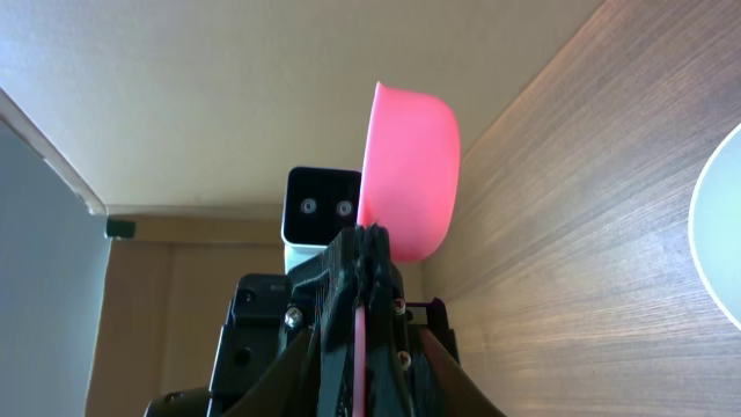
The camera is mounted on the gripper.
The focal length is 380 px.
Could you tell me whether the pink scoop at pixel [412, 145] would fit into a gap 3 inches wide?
Yes.
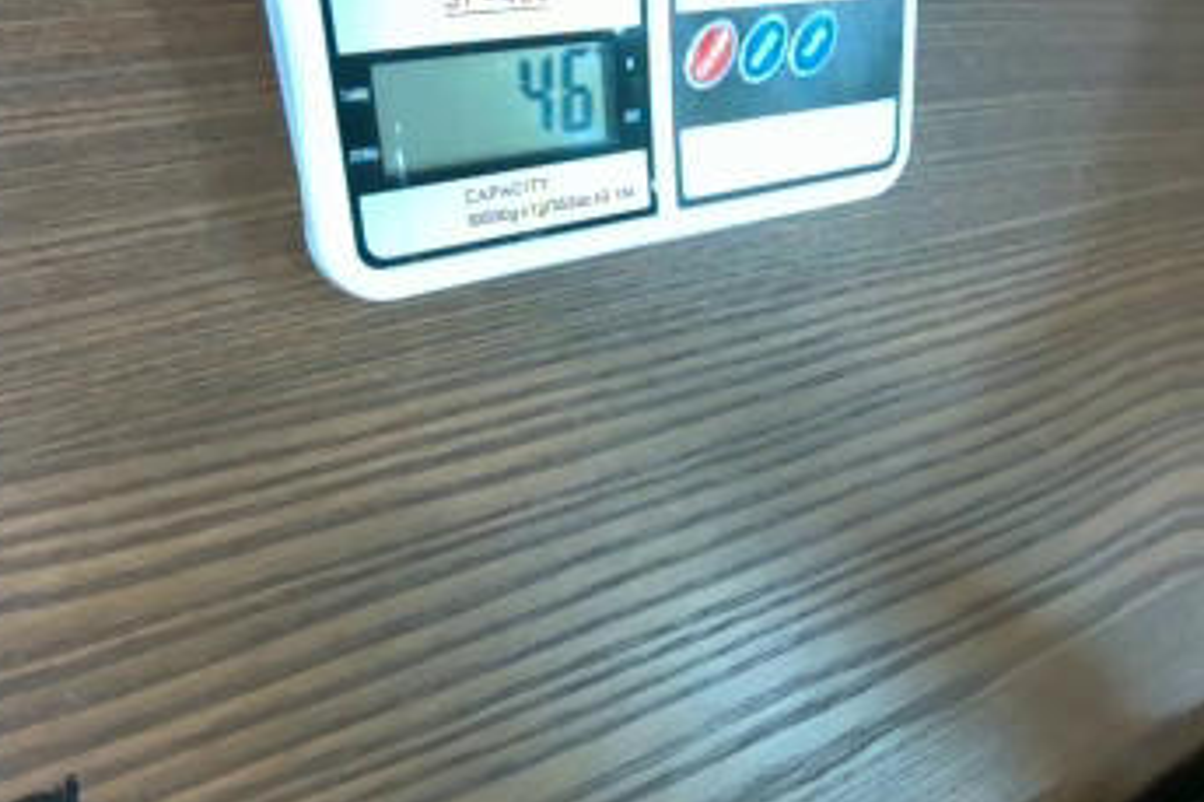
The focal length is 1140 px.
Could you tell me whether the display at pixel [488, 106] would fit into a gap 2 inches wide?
Yes.
